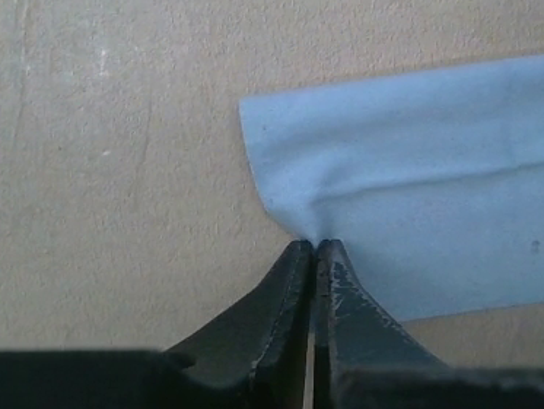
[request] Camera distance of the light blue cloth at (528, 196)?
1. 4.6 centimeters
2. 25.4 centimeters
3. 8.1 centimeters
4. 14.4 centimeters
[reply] 4
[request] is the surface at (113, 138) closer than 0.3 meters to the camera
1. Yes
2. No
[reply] 1
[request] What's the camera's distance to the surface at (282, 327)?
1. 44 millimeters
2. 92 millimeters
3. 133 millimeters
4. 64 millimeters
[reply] 2
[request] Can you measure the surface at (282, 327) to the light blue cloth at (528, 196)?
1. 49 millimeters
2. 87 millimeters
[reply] 2
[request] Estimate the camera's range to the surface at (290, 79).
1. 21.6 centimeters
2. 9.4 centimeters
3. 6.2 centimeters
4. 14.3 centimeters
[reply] 4
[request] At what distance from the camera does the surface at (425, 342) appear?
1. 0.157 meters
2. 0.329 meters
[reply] 1
